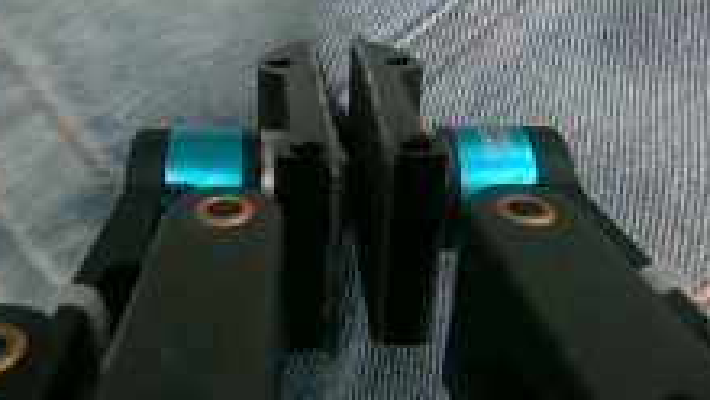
Query: How far back from the lens is the point at <227, 153>? Give it in cm.
Result: about 8.6 centimeters
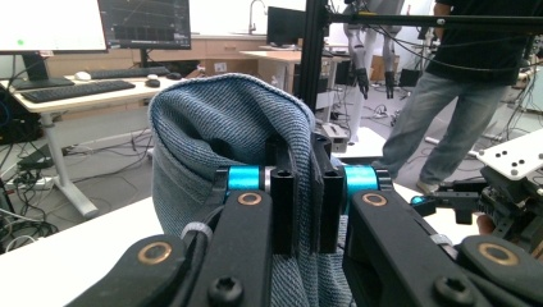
Query: How far back from the lens is the point at <392, 154>? Give it in cm.
Result: about 168.1 centimeters
